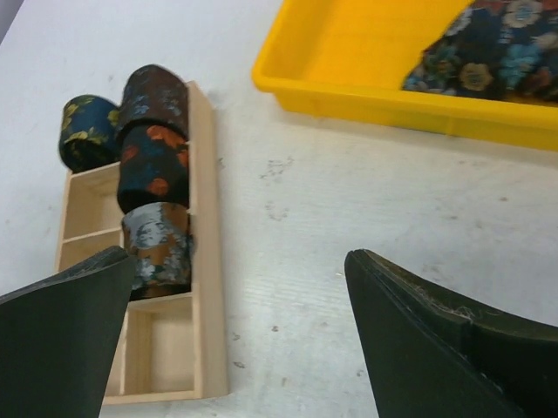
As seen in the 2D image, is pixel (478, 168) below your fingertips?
no

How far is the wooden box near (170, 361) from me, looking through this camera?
approx. 355 millimetres

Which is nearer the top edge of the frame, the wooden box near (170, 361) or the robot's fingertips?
the robot's fingertips

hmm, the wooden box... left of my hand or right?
left

